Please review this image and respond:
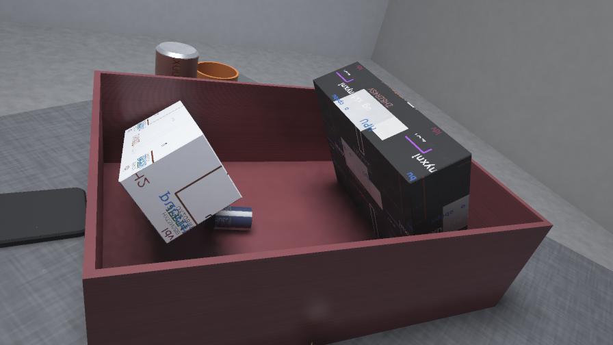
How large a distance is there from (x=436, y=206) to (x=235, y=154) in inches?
11.91

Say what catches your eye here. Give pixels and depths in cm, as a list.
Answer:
- battery [230,219]: 44.2 cm
- box [174,172]: 32.2 cm

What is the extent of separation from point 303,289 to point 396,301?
0.354ft

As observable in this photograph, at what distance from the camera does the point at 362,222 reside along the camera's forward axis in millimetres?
526

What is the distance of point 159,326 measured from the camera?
0.271 m

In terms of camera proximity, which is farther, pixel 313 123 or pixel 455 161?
pixel 313 123

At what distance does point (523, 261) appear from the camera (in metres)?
0.418

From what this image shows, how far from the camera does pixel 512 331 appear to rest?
432 millimetres

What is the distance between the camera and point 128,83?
0.462 m

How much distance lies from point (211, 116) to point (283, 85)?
0.101m

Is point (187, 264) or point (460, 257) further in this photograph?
point (460, 257)

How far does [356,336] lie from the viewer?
37.8cm

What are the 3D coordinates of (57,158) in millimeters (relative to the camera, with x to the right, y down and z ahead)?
(-303, -17, 497)

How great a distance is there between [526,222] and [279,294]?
272mm

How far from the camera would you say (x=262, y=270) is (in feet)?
0.905

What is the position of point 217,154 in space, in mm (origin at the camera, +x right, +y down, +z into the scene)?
(-121, -25, 559)

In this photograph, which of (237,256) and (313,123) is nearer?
(237,256)

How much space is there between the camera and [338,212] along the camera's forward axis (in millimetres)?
533
